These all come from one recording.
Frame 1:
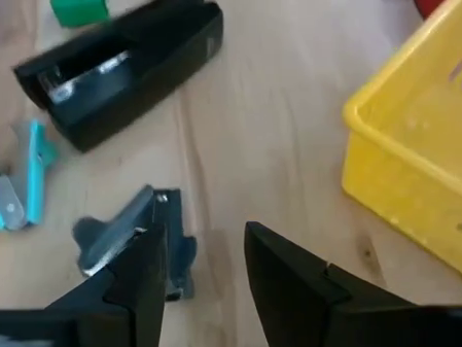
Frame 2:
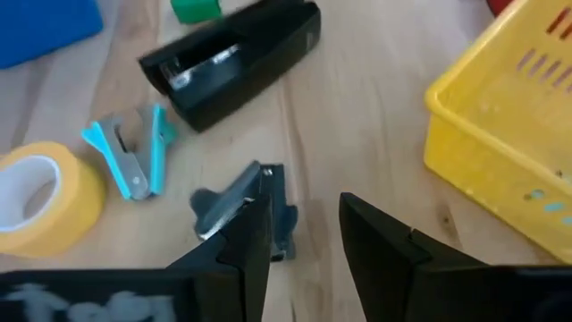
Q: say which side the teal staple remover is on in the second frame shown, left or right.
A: left
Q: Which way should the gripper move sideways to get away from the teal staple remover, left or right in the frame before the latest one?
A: right
